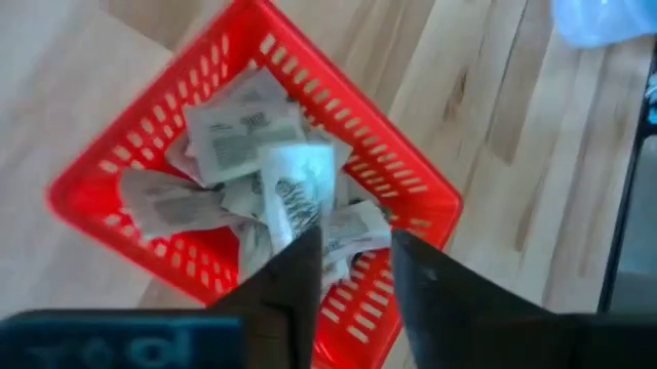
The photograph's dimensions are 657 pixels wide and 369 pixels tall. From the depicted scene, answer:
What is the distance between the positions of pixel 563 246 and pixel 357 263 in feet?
0.818

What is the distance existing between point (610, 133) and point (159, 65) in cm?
45.0

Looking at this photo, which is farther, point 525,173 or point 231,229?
point 525,173

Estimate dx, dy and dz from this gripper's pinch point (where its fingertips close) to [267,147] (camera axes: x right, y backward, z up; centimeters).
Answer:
(-4.1, -5.1, 3.9)

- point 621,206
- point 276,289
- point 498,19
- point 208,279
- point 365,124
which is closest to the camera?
point 276,289

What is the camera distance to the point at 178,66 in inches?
5.09

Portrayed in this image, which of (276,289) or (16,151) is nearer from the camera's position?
(276,289)

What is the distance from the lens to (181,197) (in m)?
0.153

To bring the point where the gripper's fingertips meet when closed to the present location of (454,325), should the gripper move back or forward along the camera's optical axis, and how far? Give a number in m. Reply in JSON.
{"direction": "back", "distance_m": 0.046}

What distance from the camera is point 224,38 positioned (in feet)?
0.472

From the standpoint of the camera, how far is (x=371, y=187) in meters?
0.209

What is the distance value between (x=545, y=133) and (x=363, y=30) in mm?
212

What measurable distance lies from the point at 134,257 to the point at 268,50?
108 millimetres

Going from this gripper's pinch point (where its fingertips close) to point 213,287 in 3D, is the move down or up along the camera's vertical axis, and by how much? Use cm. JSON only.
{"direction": "down", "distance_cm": 2.2}

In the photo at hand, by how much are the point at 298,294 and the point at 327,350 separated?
0.373ft

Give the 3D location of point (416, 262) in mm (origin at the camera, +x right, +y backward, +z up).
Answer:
(21, -81, -18)

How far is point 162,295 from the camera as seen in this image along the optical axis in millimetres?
169

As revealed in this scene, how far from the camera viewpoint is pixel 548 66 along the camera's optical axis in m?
0.322

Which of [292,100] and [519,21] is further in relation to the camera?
[519,21]

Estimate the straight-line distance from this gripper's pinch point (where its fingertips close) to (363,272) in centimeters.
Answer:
9.1

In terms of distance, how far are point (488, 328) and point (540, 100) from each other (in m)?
0.332

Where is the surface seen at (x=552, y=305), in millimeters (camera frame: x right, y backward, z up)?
(213, -316, -114)

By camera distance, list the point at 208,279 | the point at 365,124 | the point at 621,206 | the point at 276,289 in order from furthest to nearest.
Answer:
the point at 621,206 → the point at 365,124 → the point at 208,279 → the point at 276,289

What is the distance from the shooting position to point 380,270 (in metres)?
0.190

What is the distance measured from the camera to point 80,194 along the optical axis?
11.5cm

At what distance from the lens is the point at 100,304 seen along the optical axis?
0.157 metres

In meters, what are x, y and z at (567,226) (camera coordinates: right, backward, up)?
(0.236, -0.329, -0.039)
